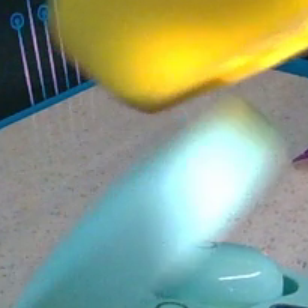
camera to the point at (x=284, y=251) distance pls
Roughly is fine.
408 mm.
Find the depth of the raised lid near (x=137, y=245). Roughly is fine.
58 mm.
What is the Euclidean distance between the point at (x=179, y=11) and the raised lid near (x=137, y=245)? Roughly is fine.
23 mm.
What's the range from the camera to the point at (x=179, y=11)? Roughly is fine.
55 mm.
Camera distance of the point at (x=140, y=220)? Roughly is fine.
58 mm.
